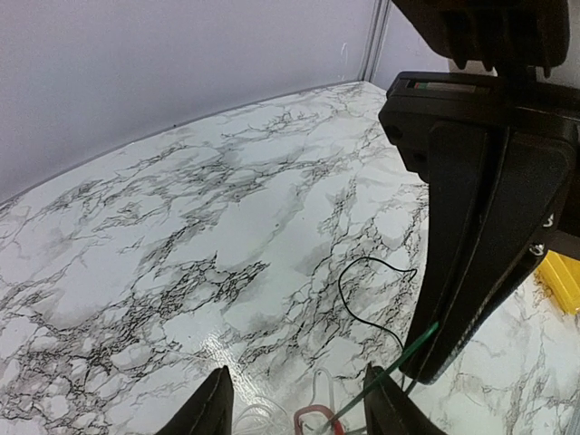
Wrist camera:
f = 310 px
Prompt: i need the depth for the surface at x=84, y=372
Response: Approximately 20.8 centimeters

Prompt: i need the depth for the surface at x=394, y=395
Response: Approximately 7.0 centimeters

Prompt: i need the depth for the surface at x=517, y=409
Response: Approximately 21.5 centimeters

Prompt: i need the depth for the surface at x=201, y=32
Response: Approximately 42.7 centimeters

